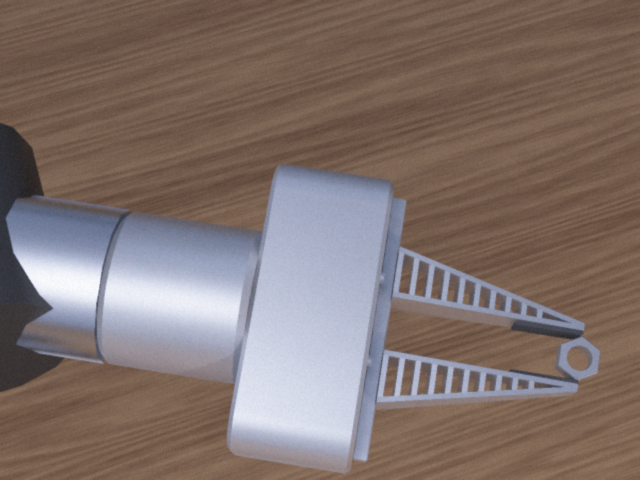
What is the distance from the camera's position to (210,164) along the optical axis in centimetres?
88.3

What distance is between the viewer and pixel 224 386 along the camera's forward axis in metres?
0.795

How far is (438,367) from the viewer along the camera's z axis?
0.460 m

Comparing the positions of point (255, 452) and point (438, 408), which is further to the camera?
point (438, 408)

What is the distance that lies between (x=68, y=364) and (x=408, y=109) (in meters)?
0.332

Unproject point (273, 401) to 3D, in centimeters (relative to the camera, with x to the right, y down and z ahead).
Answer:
(-1.8, 6.2, 43.6)

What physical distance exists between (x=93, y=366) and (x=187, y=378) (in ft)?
0.222

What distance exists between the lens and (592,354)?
461 millimetres

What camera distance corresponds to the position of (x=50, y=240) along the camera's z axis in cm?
44.9

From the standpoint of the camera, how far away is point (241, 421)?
0.435 m

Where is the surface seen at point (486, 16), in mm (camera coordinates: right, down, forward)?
(140, -188, 953)

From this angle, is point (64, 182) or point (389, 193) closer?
point (389, 193)

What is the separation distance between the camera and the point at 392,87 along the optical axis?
0.918m

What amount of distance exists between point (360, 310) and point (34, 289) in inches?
5.03

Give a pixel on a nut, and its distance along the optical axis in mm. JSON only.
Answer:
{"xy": [587, 349], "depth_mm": 463}

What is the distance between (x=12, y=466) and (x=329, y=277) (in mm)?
407

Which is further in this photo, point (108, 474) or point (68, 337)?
point (108, 474)

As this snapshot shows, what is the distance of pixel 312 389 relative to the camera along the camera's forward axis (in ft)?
1.434
